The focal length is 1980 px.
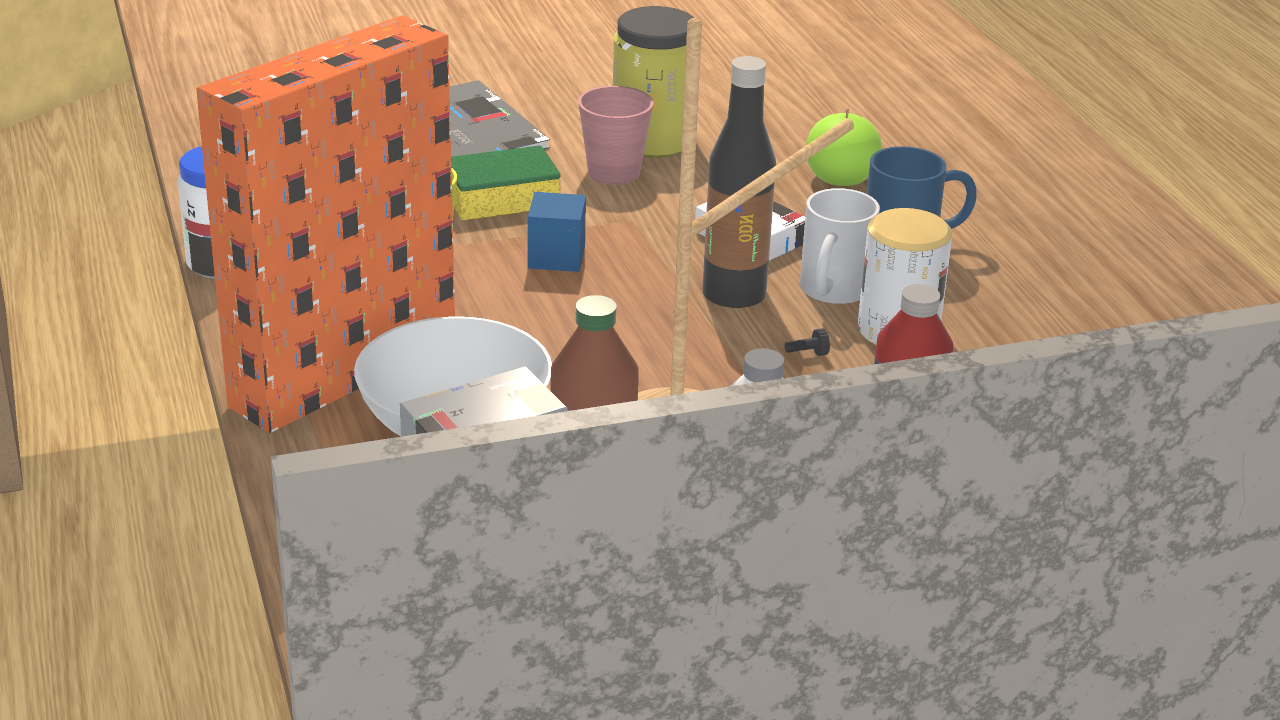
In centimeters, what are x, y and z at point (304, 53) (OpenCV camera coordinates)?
(-26.5, -24.2, 156.2)

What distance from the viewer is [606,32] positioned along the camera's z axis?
2.35 metres

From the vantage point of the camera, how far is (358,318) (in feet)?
5.43

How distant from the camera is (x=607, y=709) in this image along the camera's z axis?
1.30 meters

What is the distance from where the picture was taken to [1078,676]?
1.43 m

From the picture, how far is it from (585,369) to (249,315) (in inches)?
11.76

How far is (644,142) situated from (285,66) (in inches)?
21.73

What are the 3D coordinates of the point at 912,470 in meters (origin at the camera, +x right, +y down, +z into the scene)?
(0.175, 0.071, 1.273)

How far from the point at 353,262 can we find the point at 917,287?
0.46 metres

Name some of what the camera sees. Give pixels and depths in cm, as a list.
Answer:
- bolt (814, 343): 174.9 cm
- jar (655, 70): 201.9 cm

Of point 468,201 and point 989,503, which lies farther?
point 468,201

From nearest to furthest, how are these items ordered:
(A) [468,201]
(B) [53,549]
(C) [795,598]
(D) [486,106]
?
(C) [795,598]
(A) [468,201]
(D) [486,106]
(B) [53,549]

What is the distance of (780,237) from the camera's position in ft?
6.22

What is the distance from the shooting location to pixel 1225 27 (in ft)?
15.81

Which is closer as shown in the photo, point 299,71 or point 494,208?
point 299,71

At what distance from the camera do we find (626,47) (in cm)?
202.3

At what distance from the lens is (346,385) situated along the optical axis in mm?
1676

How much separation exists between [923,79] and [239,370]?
3.200 ft
